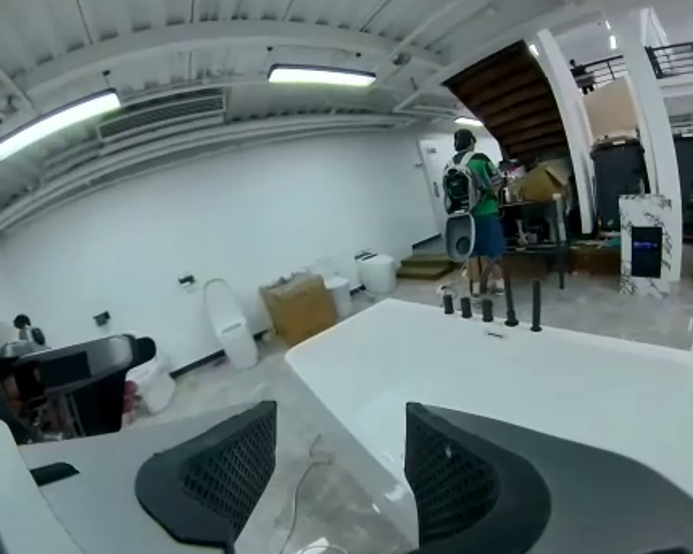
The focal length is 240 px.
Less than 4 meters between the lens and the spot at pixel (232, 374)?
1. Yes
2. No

1

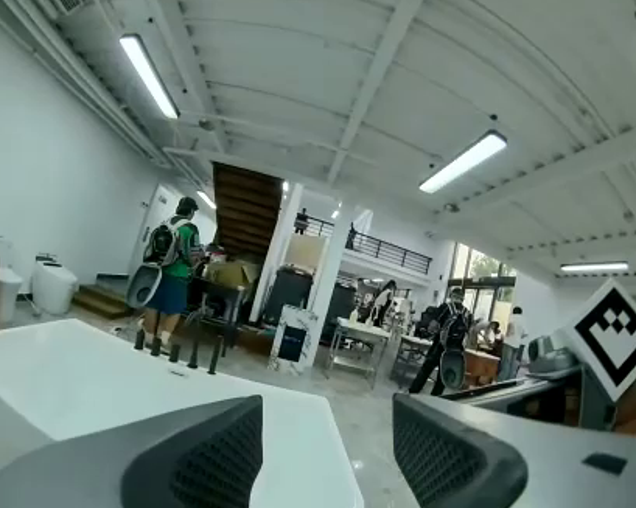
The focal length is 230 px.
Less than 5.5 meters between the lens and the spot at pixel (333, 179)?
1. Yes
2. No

1

